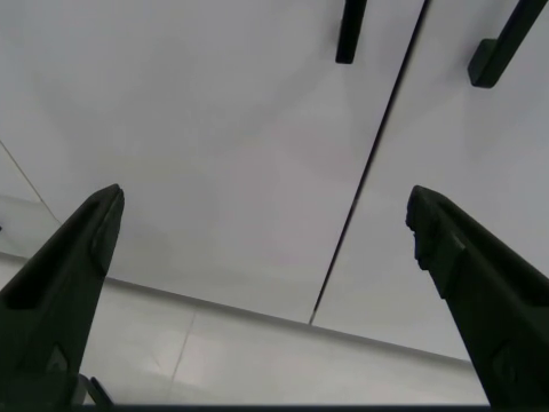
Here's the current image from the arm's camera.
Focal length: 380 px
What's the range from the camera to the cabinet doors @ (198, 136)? 32.4 centimeters
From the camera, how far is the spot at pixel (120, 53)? 27.3 centimeters
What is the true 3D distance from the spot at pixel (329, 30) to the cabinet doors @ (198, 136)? 14.5 centimeters
